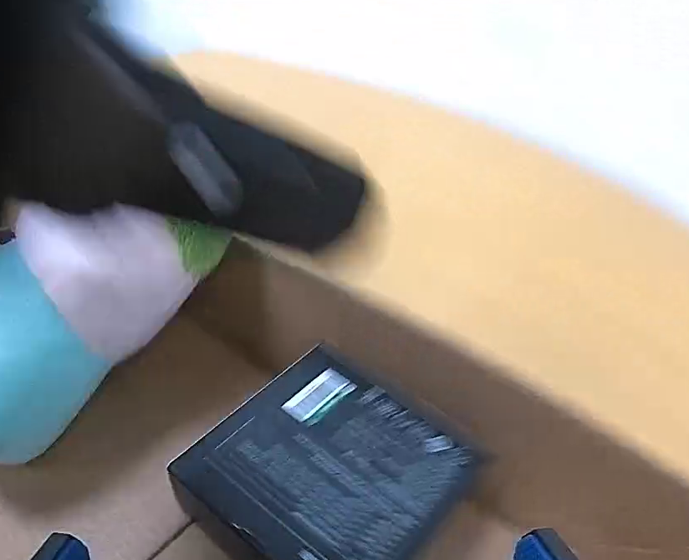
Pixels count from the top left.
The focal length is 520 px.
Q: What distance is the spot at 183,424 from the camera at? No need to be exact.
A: 7 inches.
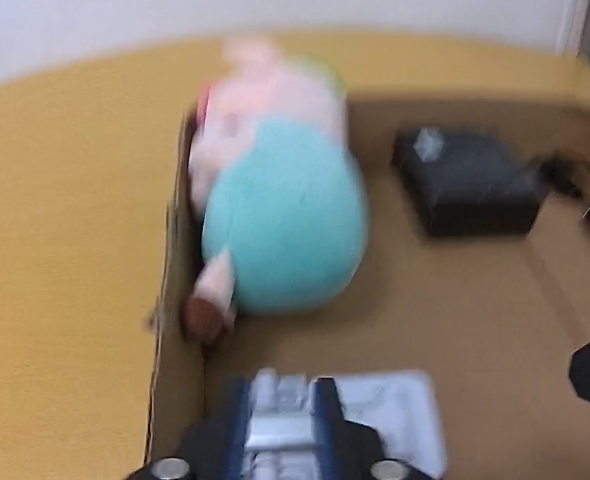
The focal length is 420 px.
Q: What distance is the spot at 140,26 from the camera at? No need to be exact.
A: 28 inches.
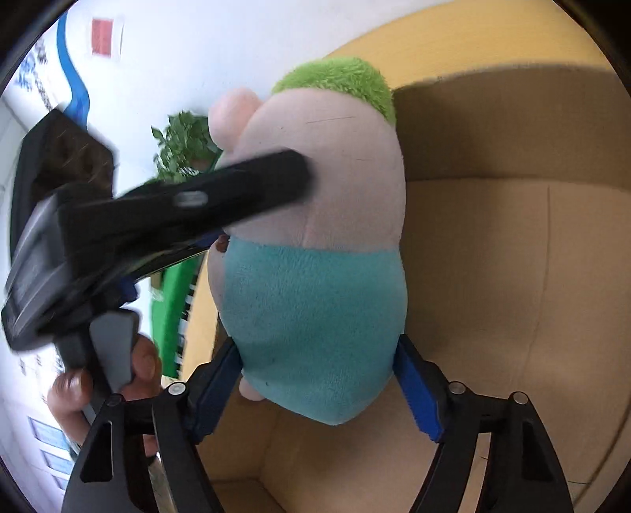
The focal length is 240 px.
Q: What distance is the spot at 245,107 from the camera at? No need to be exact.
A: 3 inches.
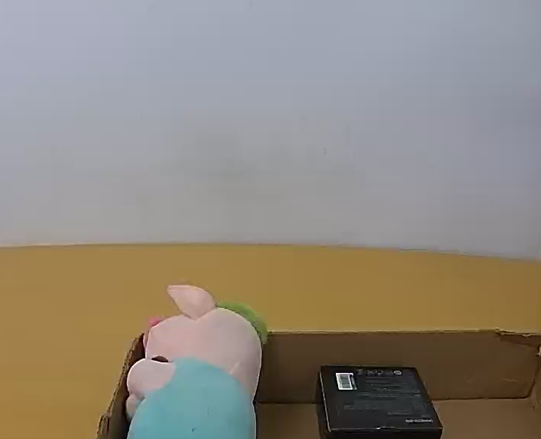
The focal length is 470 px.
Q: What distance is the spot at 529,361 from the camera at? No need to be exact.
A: 18 inches.
